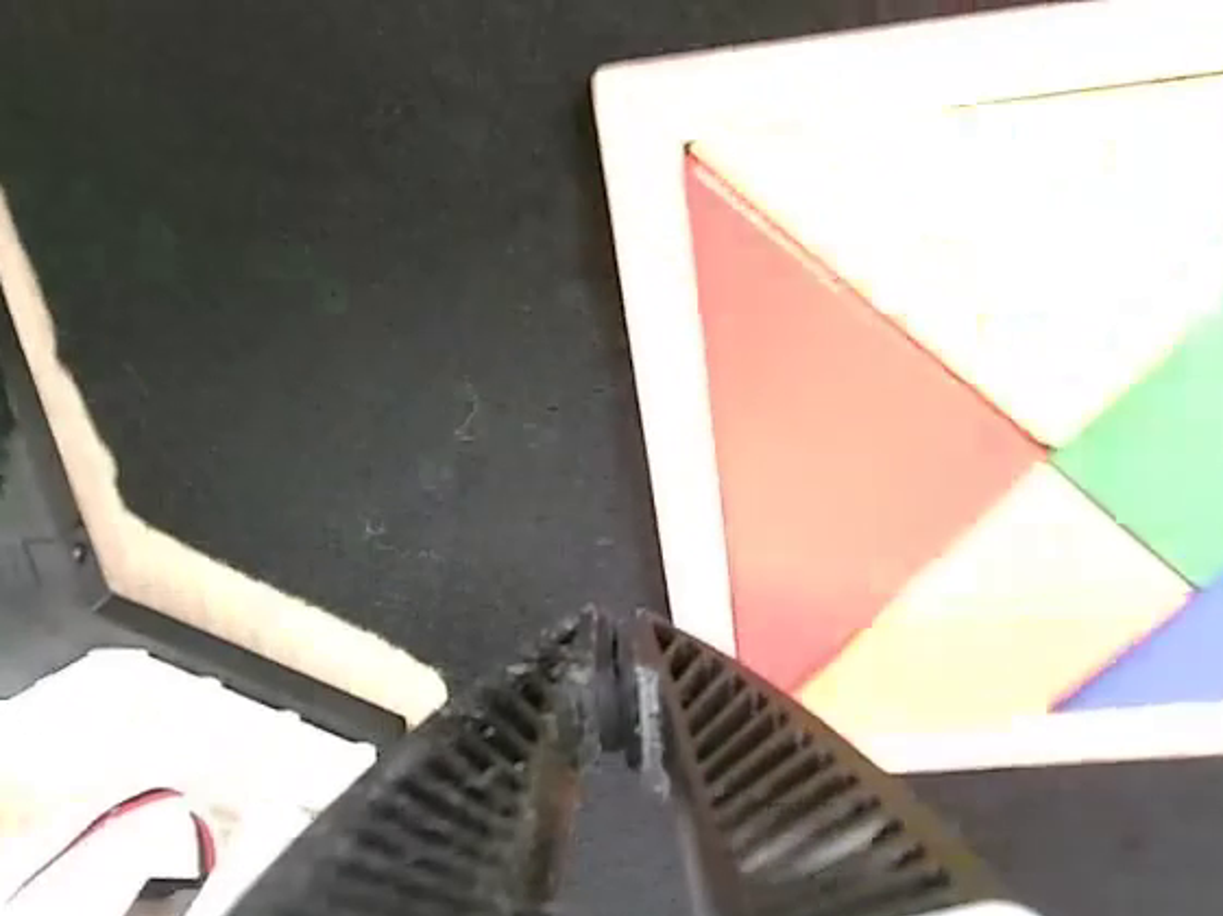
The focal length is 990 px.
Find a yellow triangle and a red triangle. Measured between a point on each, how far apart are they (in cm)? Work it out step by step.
Yellow triangle: pixel (1043, 238), depth ~ 14.8 cm
Red triangle: pixel (860, 456), depth ~ 16.4 cm
Offset across the image ~ 4.0 cm
Depth offset = 16.4 - 14.8 = 1.6 cm
Distance = sqrt(offset across the image**2 + depth offset**2) = sqrt(4.0**2 + 1.6**2) = 4.3 cm
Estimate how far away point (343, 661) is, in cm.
18.9
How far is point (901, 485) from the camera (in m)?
0.167
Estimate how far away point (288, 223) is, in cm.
14.8
